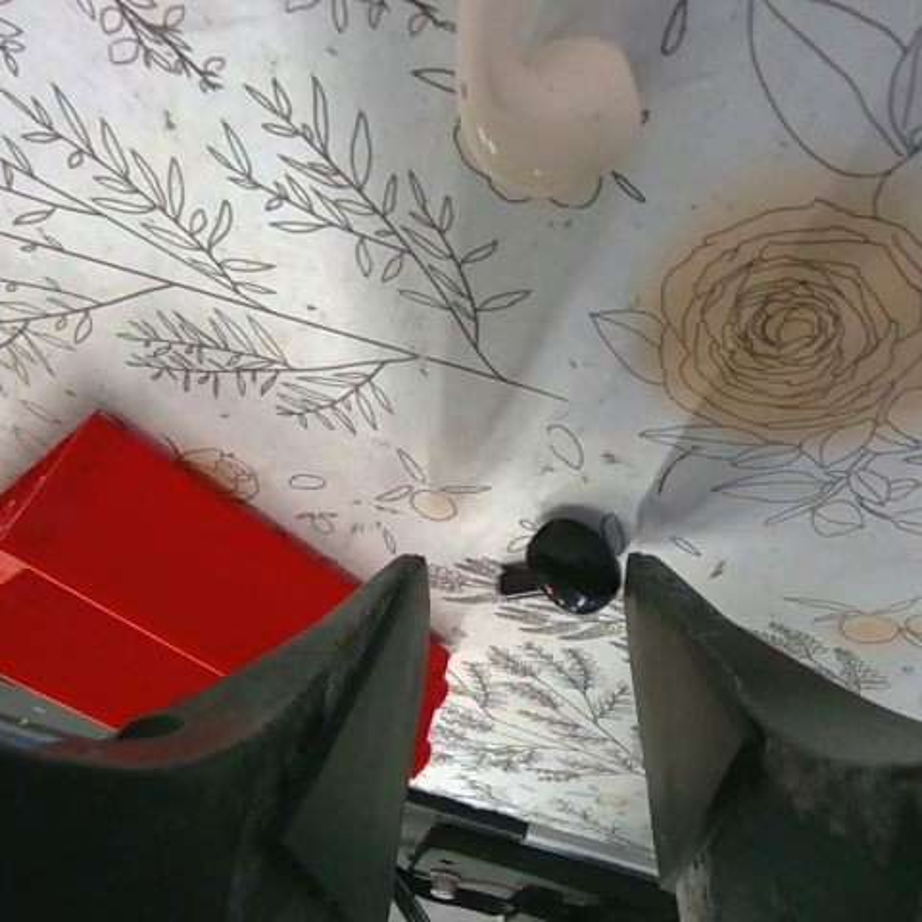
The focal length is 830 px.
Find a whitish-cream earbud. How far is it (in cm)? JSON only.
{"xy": [548, 97], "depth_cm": 8.3}
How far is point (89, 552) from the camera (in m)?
0.146
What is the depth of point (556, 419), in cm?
13.6
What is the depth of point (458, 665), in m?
0.212
